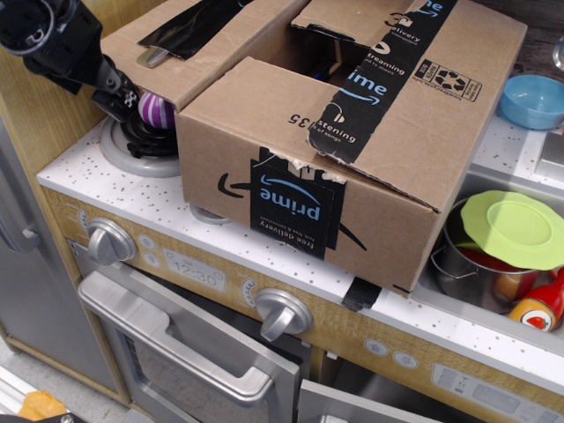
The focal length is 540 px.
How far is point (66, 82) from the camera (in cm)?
43.5
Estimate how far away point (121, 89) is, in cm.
38.0
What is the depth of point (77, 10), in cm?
35.5
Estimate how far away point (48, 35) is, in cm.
33.6
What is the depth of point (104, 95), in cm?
38.7
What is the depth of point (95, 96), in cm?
39.2
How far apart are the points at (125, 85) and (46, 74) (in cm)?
6.8
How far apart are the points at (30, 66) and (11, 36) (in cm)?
8.0
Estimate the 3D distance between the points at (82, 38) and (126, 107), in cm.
6.7
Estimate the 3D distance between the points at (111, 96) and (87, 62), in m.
0.028
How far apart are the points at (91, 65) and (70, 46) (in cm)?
1.9
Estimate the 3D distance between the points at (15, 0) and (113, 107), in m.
0.102
